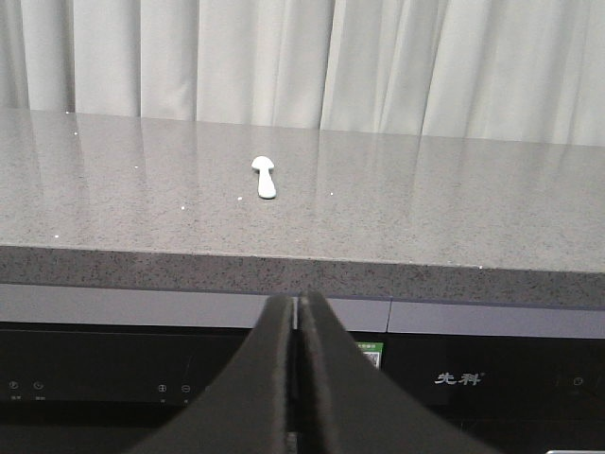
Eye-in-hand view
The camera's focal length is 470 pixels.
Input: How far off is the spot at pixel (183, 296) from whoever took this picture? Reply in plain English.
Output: Roughly 46 centimeters.
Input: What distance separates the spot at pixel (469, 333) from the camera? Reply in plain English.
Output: That's 49 centimeters.
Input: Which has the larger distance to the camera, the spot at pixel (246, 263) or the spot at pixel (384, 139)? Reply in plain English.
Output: The spot at pixel (384, 139) is more distant.
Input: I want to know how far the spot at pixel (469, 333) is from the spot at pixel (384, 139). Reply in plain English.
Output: They're about 56 centimeters apart.
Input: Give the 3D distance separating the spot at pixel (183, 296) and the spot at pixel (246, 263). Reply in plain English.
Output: Roughly 7 centimeters.
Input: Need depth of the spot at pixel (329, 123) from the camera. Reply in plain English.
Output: 103 centimeters, roughly.
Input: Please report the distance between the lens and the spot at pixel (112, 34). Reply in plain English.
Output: Looks like 96 centimeters.
